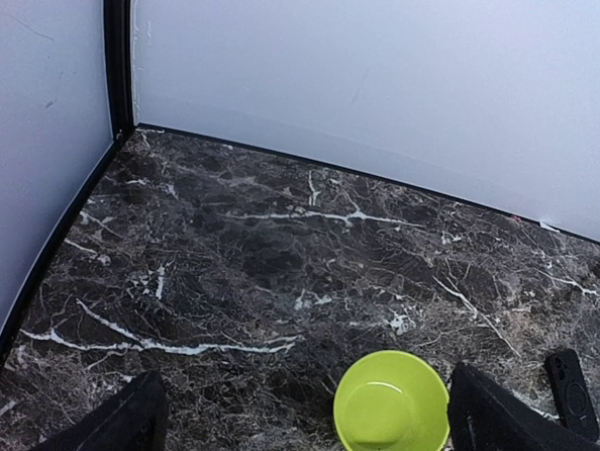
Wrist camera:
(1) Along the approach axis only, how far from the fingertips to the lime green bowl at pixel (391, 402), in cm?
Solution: about 12.8 centimeters
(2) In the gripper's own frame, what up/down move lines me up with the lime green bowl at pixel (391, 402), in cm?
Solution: down by 20.0 centimeters
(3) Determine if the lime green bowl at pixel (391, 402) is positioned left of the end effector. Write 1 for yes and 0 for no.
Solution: 0
